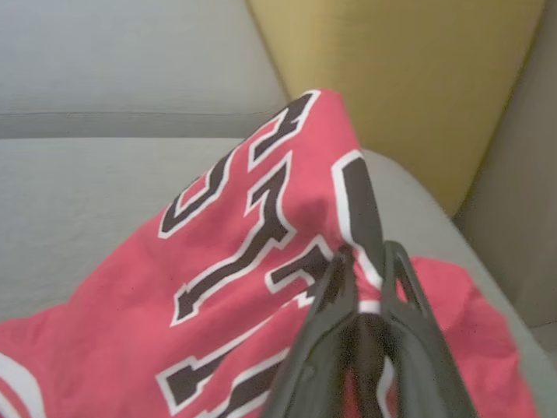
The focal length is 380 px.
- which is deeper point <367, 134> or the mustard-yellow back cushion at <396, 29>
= point <367, 134>
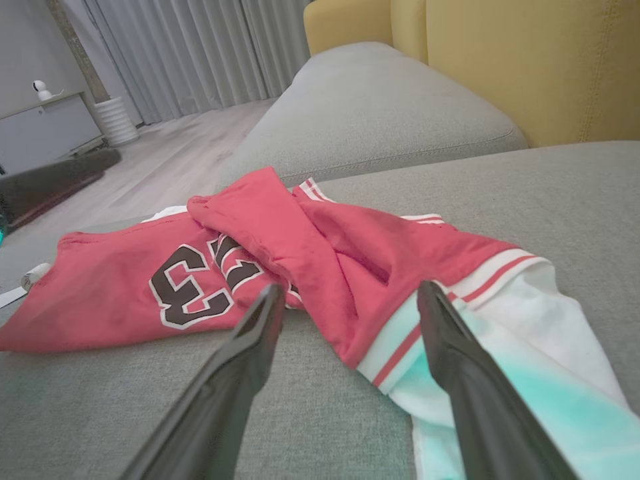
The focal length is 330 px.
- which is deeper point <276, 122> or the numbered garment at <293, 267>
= point <276, 122>
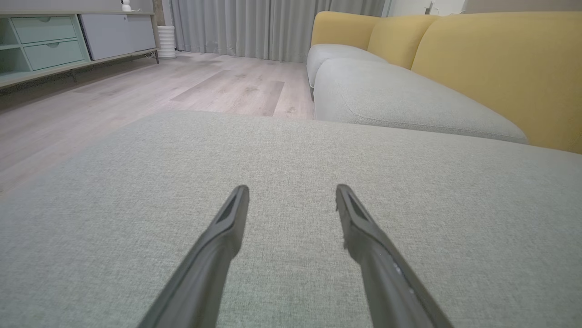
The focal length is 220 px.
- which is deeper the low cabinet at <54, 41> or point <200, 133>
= low cabinet at <54, 41>
